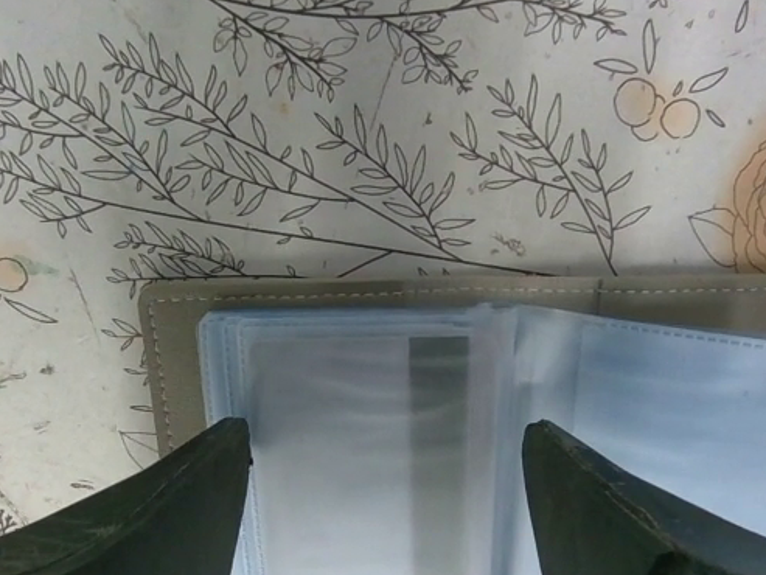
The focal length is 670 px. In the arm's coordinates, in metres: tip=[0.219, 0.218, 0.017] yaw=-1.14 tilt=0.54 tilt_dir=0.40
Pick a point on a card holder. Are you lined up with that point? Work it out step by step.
Card holder: pixel (389, 397)
Going straight down, the gripper lands at: (385, 433)
Gap right in the picture ≈ 0.002 m
Gap up in the picture ≈ 0.009 m
Picture right, in the arm's axes = (cos(yaw), sin(yaw)) = (cos(-1.14), sin(-1.14)) = (0.418, -0.909)
Picture up, in the arm's axes = (-sin(yaw), cos(yaw)) = (0.909, 0.418)
Move = gap right * picture right + gap up * picture up = 0.002 * (0.418, -0.909) + 0.009 * (0.909, 0.418) = (0.009, 0.002) m
New position = tip + move = (0.219, 0.218) + (0.009, 0.002) = (0.228, 0.220) m
Distance to move = sqrt(0.009^2 + 0.002^2) = 0.009 m
Lined up (within 0.02 m)? 0.009 < 0.02, so yes
